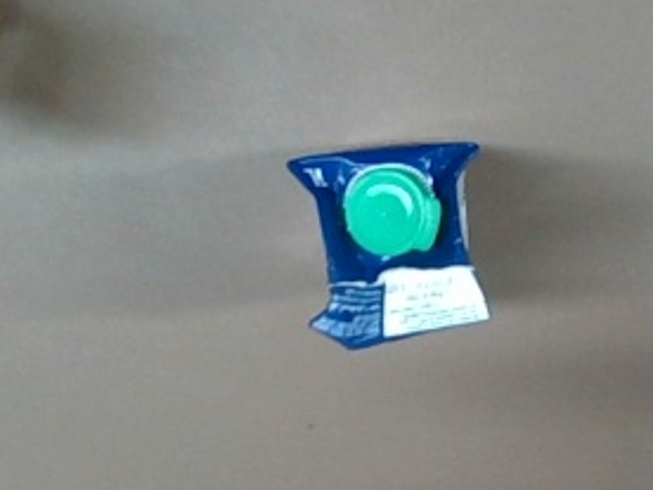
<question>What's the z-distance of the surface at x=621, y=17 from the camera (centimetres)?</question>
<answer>51 centimetres</answer>
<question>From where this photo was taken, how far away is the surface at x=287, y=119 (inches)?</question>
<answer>21 inches</answer>
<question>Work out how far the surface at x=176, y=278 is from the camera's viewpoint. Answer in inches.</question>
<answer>22 inches</answer>
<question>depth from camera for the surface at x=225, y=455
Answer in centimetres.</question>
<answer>56 centimetres</answer>
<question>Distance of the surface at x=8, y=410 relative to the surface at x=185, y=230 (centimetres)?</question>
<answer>15 centimetres</answer>
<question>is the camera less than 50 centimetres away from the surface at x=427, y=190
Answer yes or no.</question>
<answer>yes</answer>
